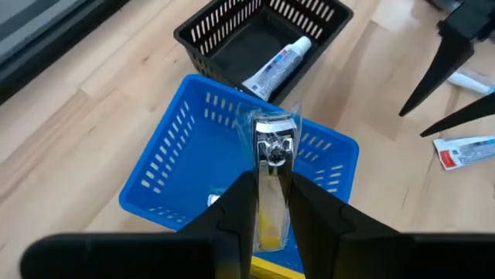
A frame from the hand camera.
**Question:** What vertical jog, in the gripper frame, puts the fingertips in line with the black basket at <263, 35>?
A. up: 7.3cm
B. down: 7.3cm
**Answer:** A.

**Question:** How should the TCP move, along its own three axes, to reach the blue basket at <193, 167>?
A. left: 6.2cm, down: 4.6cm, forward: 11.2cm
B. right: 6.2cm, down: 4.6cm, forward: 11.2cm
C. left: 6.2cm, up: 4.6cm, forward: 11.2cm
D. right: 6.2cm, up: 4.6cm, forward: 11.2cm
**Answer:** A.

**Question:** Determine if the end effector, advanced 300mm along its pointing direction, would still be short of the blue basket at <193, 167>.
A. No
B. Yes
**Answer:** A.

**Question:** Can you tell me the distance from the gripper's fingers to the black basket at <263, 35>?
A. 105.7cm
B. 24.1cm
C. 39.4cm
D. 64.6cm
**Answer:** B.

